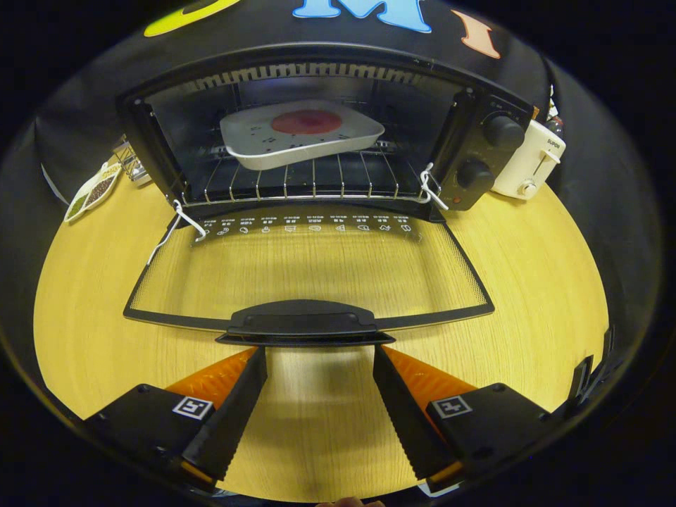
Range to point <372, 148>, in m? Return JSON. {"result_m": 0.223}
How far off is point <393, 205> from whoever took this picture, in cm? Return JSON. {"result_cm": 20.0}
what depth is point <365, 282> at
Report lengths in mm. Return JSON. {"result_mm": 182}
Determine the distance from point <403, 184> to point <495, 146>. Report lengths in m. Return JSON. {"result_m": 0.102}
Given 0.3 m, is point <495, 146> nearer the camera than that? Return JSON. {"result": true}
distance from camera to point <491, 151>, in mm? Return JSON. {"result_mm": 146}
